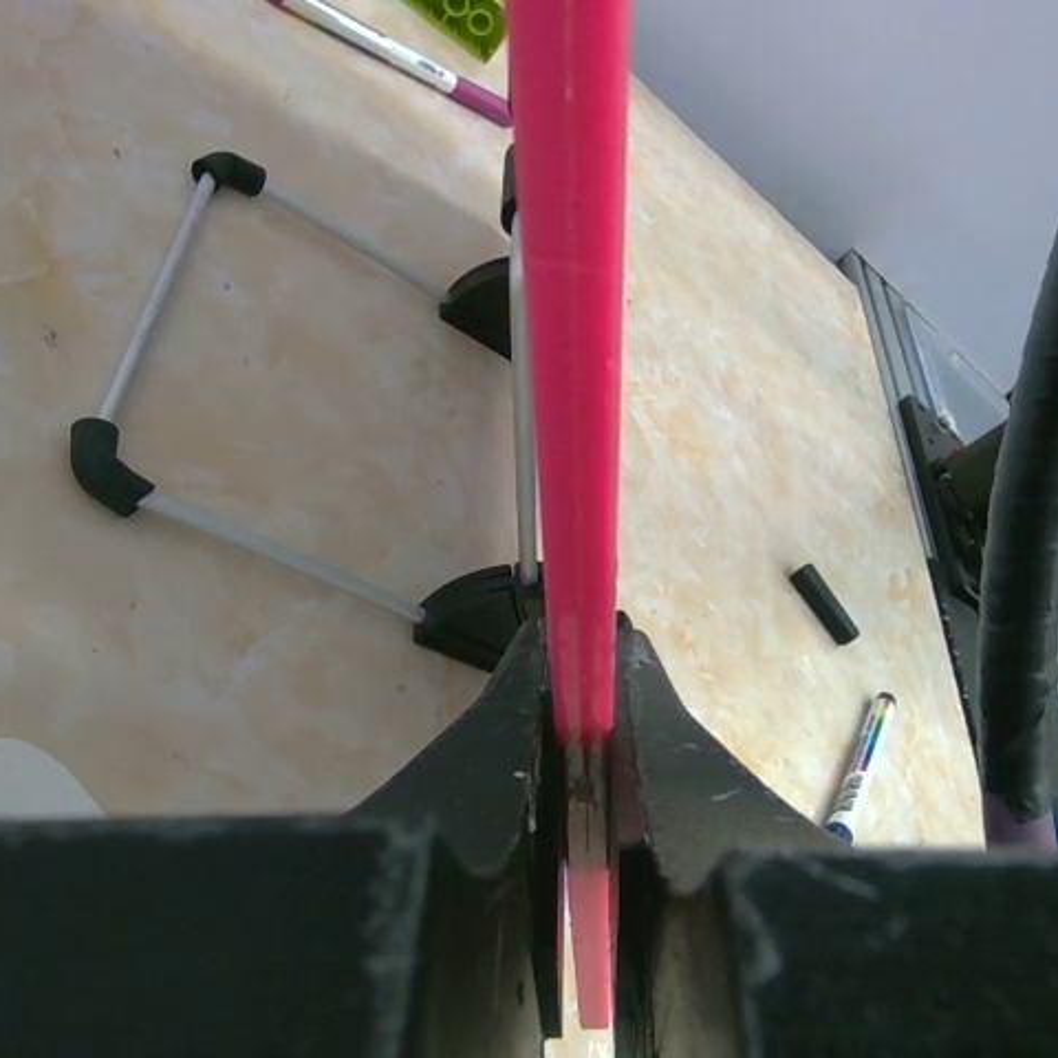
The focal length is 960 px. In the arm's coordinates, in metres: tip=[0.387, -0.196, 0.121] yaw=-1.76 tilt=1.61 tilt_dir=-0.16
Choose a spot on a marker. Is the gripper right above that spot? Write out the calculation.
Marker: pixel (395, 54)
Going straight down, the gripper lands at: (291, 881)
Gap right in the image ≈ -0.039 m (as if seen from straight overhead; perspective puts the point's pixel right of the landing spot)
Gap up in the image ≈ 0.391 m
Image right, in the arm's axes = (cos(yaw), sin(yaw)) = (cos(-1.76), sin(-1.76)) = (-0.188, -0.982)
Image up, in the arm's axes = (-sin(yaw), cos(yaw)) = (0.982, -0.188)
Move = gap right × image right + gap up × image up = -0.039 × (-0.188, -0.982) + 0.391 × (0.982, -0.188) = (0.391, -0.035) m
Goal = tip + move = (0.387, -0.196) + (0.391, -0.035) = (0.778, -0.231) m
Length of the move = √(0.391² + (-0.035)²) = 0.393 m
Lined up (within 0.02 m)? 0.393 ≥ 0.02, so no
